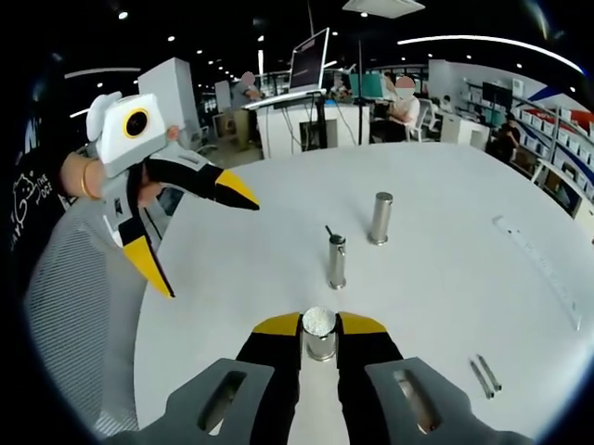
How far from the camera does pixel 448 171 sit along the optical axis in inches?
15.69

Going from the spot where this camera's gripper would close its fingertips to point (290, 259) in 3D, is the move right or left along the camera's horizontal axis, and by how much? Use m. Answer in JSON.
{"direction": "left", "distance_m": 0.025}

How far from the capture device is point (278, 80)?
387.4 centimetres

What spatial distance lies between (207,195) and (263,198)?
18.1 centimetres

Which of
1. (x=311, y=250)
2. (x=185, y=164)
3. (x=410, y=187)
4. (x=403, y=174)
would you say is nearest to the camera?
(x=185, y=164)

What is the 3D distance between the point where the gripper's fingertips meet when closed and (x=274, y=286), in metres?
0.084

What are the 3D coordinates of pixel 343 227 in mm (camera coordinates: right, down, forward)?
(47, 2, 264)

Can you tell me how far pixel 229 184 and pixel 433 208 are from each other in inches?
12.05

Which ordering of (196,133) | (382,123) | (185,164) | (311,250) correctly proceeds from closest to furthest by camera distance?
1. (185,164)
2. (311,250)
3. (382,123)
4. (196,133)

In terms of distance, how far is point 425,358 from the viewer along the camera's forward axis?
0.388 ft

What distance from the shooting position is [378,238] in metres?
0.229

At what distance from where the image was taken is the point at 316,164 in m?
0.450

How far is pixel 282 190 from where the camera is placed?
14.28 inches

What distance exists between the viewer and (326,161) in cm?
46.0

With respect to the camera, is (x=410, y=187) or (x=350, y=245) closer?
(x=350, y=245)

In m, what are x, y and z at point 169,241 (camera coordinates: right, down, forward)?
(-0.237, 0.027, 0.272)

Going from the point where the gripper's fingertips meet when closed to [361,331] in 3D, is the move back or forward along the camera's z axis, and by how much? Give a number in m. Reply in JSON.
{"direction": "back", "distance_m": 0.045}

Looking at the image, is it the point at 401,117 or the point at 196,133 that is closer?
the point at 401,117

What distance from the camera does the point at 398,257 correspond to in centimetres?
21.4

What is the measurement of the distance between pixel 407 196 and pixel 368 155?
0.219m

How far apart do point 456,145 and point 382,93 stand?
43.22 inches

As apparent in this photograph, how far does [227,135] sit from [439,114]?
14.223ft

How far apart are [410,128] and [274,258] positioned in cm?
238.0

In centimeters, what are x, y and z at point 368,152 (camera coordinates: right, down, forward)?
(16.5, -20.6, 50.7)

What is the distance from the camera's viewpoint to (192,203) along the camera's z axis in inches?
14.30

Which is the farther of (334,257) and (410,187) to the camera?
(410,187)

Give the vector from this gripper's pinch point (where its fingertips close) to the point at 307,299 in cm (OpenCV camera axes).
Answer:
(-0.5, 1.1, 5.8)
